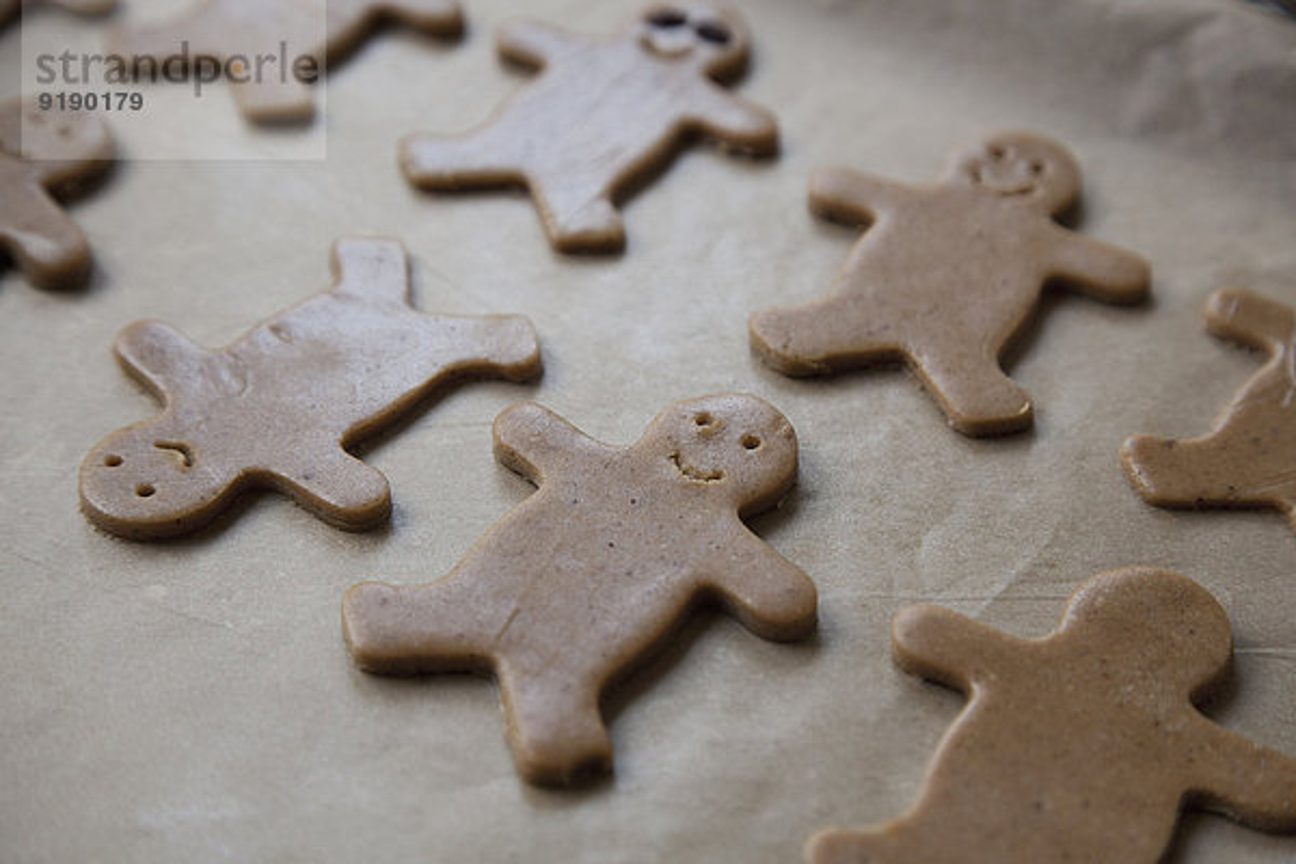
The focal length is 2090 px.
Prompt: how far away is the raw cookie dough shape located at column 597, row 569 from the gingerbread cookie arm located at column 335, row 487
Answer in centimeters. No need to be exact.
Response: about 5 centimetres

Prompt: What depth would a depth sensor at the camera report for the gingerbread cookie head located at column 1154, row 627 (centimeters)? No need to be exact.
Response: about 37 centimetres

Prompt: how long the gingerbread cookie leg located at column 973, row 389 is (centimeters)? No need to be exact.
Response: about 3 centimetres

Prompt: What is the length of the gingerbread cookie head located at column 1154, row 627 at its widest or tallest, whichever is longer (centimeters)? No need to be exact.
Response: about 3 centimetres

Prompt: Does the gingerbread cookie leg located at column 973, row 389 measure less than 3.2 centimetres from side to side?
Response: yes

